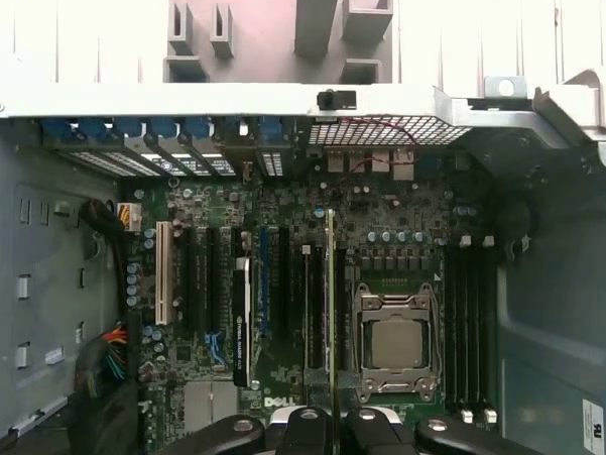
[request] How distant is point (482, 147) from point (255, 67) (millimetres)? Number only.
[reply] 210
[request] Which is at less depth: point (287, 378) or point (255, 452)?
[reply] point (255, 452)
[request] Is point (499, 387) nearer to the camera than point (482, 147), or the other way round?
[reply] point (482, 147)
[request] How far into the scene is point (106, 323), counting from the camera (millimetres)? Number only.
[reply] 319
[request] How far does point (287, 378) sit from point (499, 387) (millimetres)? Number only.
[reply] 185
